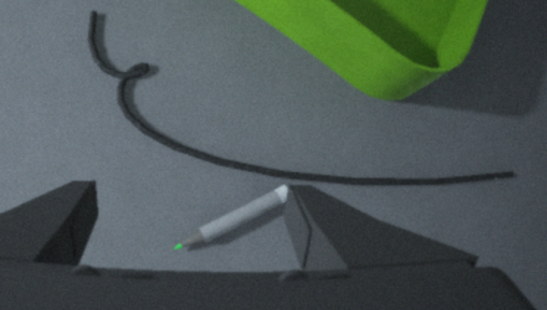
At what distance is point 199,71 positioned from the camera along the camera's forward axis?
347 mm

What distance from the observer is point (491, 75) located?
43.3 cm

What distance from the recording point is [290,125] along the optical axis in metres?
0.358

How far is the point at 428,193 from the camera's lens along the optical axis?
38.2 cm

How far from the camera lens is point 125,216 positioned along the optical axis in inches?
12.21

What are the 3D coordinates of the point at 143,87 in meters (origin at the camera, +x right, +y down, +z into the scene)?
(-0.106, -0.056, 0.333)

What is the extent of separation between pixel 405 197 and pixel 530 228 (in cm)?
17.7

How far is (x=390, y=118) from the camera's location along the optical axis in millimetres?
385

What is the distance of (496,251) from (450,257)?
37.7cm

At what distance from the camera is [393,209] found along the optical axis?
1.211 ft

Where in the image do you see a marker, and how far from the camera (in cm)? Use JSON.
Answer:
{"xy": [237, 218], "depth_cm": 32.0}

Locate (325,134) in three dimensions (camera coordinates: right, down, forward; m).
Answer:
(0.045, -0.018, 0.365)

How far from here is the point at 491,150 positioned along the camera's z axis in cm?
41.2
